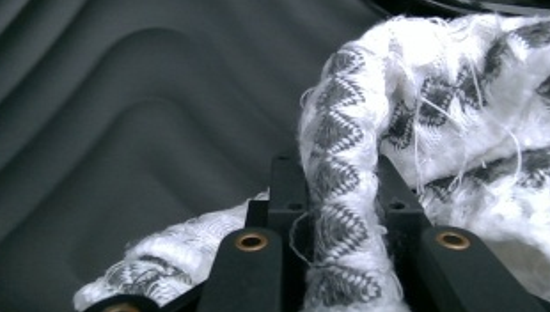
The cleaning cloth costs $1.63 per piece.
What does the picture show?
A black robot gripper holds a fold of fuzzy white and grey patterned cloth above a dark, wavy surface.
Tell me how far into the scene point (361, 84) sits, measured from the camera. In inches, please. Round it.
3
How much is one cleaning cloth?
$1.63
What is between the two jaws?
It is a fold of fuzzy patterned cloth.
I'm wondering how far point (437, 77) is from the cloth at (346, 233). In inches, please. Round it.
2
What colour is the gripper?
Black
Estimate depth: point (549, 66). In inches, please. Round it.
3
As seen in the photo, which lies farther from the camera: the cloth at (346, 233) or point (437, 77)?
point (437, 77)
